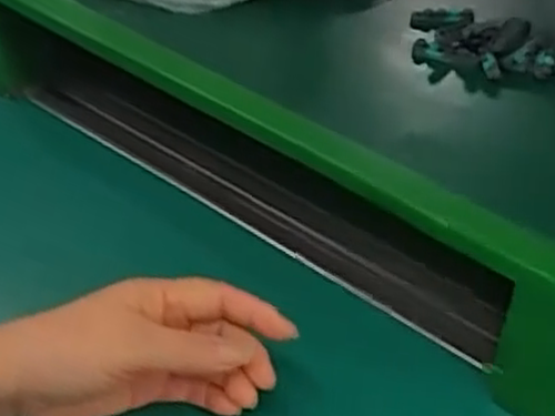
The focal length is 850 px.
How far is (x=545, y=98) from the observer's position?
0.50 m

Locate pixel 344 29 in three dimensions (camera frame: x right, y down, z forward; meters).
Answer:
(0.045, -0.119, 0.559)

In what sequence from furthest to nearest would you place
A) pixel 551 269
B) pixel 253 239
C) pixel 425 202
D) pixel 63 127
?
pixel 63 127 → pixel 253 239 → pixel 425 202 → pixel 551 269

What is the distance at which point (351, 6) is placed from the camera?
0.58 meters

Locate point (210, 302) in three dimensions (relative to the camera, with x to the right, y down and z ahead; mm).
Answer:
(-34, 49, 449)

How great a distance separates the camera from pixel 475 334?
48.9 centimetres

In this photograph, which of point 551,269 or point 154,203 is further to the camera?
point 154,203

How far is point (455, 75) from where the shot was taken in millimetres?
505

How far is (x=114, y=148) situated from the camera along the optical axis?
63.5cm

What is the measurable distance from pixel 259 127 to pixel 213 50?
0.09m

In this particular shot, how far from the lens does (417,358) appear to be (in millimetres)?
483

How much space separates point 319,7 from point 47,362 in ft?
0.97

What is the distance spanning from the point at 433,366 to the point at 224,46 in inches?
9.26

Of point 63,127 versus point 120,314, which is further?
point 63,127

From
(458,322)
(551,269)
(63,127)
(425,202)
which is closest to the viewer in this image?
(551,269)

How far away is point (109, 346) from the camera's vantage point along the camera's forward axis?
0.41 meters

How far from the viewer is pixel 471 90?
49.5cm

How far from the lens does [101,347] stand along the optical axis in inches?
16.33

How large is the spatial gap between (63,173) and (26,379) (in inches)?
9.49

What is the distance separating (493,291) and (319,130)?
142 mm

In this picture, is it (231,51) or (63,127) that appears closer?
(231,51)

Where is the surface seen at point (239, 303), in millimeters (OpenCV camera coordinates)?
(-19, 49, 447)

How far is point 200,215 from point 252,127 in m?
0.11
